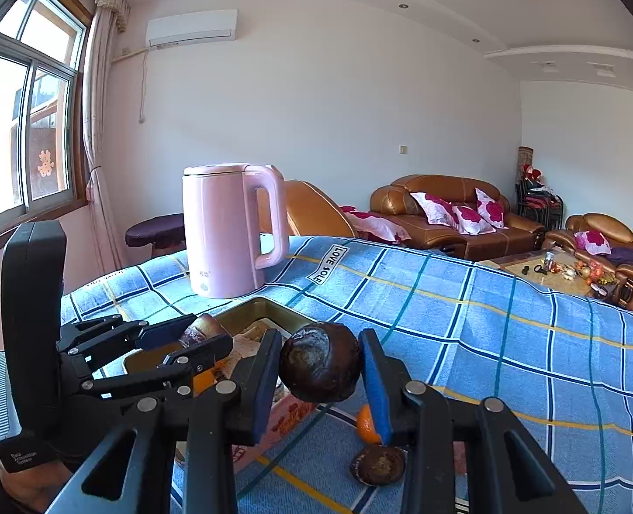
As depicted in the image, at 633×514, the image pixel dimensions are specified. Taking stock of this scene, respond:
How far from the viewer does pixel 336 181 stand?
2472 mm

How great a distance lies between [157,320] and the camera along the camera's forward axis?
1.150 feet

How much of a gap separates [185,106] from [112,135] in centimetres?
70.6

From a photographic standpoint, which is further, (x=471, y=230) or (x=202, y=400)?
(x=471, y=230)

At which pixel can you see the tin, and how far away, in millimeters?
(267, 304), 344 millimeters

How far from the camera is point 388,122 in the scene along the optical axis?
242.8 centimetres

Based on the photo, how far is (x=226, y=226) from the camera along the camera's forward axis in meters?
0.400

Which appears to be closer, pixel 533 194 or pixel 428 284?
pixel 428 284

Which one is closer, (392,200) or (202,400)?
(202,400)

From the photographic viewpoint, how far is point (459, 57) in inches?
93.79

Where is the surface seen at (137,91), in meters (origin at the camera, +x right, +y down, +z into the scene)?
(-1.540, -1.448, 1.595)

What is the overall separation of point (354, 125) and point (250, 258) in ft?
7.666

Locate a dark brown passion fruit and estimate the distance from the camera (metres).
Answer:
(320, 363), 0.097 metres

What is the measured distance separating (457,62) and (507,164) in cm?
169.7

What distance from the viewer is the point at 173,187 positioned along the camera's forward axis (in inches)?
79.09

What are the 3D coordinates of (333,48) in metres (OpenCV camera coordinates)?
(0.164, -2.018, 2.011)

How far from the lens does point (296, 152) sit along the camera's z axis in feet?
7.437

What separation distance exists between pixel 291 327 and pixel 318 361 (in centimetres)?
23.5

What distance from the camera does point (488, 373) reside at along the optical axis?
0.240 metres
